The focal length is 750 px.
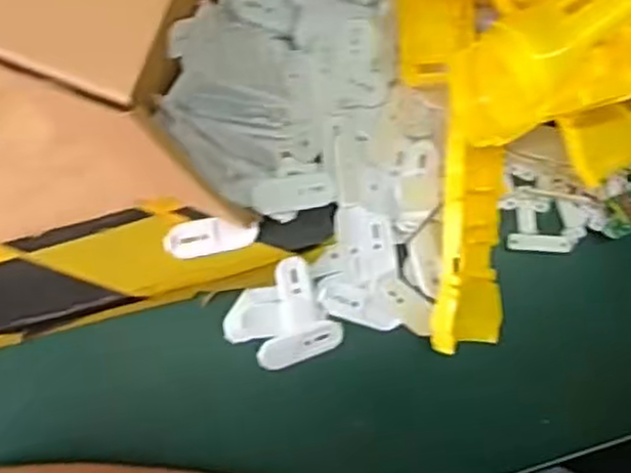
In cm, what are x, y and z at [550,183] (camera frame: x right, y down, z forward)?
(14.7, -3.3, 45.4)

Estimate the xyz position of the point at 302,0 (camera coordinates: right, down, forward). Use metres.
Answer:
(-0.006, -0.131, 0.428)

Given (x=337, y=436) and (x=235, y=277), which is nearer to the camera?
(x=235, y=277)

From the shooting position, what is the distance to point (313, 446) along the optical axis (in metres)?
0.639

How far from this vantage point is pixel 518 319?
63.3 centimetres

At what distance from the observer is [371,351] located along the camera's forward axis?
0.656m

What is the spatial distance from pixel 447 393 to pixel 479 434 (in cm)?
4.7

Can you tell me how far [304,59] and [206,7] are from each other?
0.058 metres

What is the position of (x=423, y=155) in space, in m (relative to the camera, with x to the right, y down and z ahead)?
(0.064, -0.048, 0.441)

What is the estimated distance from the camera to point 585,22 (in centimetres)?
37.1

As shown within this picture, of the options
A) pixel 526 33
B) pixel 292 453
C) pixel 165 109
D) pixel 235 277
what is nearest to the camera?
pixel 526 33

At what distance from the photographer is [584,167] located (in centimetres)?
41.3

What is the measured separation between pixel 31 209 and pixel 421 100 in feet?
0.761

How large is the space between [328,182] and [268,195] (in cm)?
3.5

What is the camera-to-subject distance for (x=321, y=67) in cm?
43.0

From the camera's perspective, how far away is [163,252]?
43.9 centimetres

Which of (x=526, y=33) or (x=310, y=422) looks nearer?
(x=526, y=33)

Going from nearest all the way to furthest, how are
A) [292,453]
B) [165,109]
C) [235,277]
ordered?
[165,109]
[235,277]
[292,453]

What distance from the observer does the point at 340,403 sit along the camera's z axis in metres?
0.649

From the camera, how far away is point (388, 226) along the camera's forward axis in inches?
17.25

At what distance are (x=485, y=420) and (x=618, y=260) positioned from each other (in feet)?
0.598

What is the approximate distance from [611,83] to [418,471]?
39.5 centimetres
